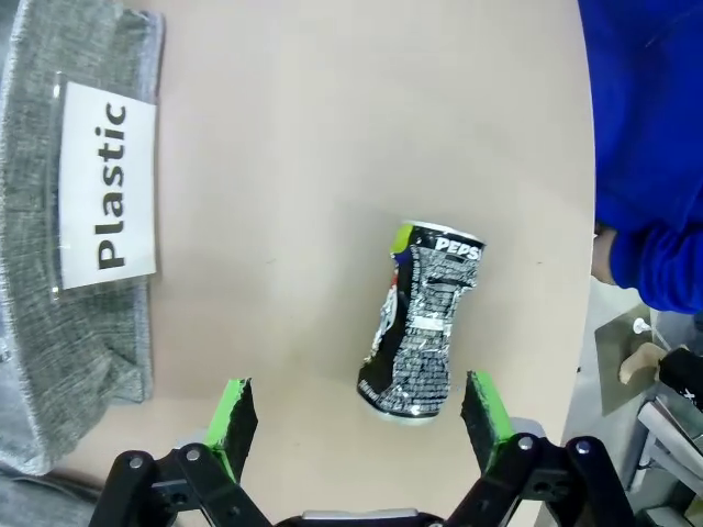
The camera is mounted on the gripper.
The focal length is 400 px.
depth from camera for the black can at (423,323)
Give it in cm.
It's roughly 20.8cm from the lens.
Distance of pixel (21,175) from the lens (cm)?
Roughly 12.5cm from the viewpoint.
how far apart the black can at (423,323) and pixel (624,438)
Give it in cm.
~164.7cm
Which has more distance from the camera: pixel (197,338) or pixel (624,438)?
Pixel (624,438) is more distant.
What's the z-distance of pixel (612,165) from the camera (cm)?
About 30.4cm from the camera.
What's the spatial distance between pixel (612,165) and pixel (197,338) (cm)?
It's about 37.7cm.
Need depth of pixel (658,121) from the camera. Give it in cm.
Maybe 23.2cm.
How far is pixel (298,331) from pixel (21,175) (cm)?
Best guess: 18.1cm.
